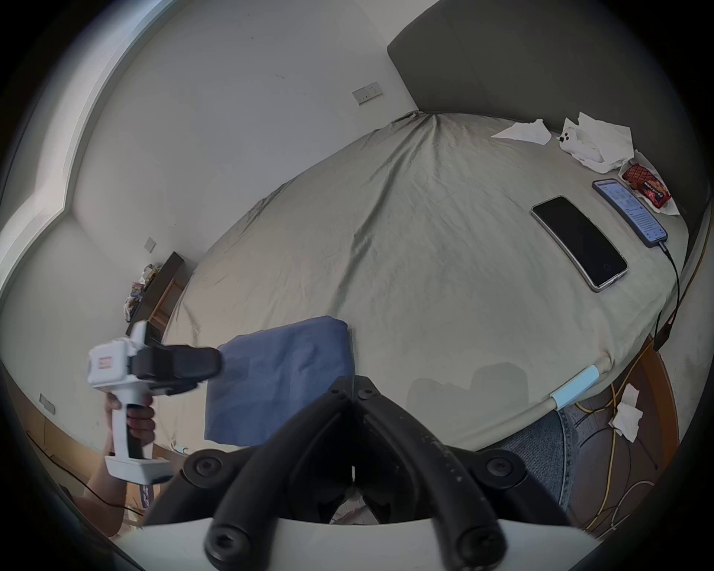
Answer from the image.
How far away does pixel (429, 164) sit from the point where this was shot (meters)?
0.455 m
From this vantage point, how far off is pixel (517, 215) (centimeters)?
24.1 cm
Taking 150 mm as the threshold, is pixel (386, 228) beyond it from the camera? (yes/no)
yes
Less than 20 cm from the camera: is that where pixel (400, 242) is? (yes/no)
no
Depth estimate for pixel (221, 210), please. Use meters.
1.331 m
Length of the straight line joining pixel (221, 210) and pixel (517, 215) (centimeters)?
174.1 cm
